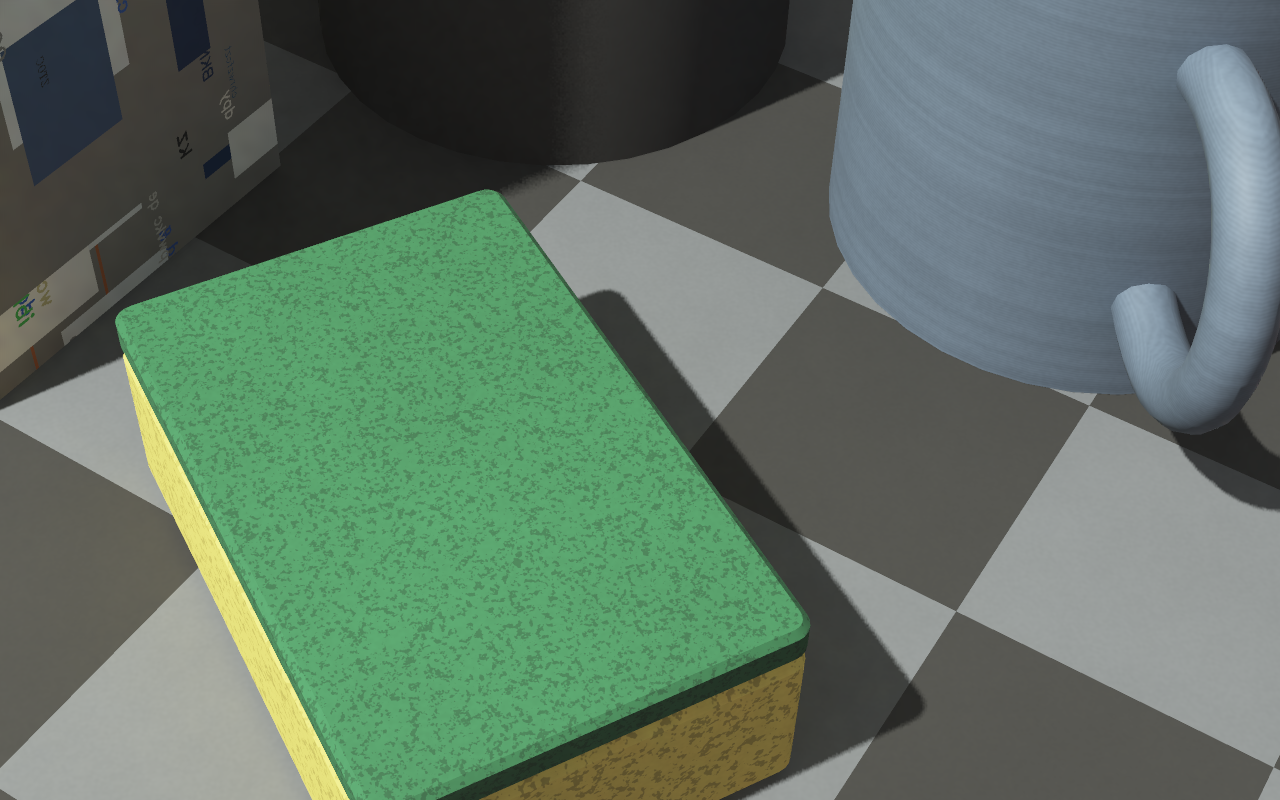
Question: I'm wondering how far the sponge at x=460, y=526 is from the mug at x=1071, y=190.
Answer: 103 mm

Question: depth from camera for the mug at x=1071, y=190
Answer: 291 mm

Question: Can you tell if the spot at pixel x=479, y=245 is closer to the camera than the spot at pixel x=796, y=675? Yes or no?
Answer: no

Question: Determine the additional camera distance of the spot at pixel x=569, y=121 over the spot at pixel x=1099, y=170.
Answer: 59 mm

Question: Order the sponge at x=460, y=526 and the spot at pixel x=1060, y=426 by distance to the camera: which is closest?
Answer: the sponge at x=460, y=526

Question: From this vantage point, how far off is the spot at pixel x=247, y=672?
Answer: 280 mm

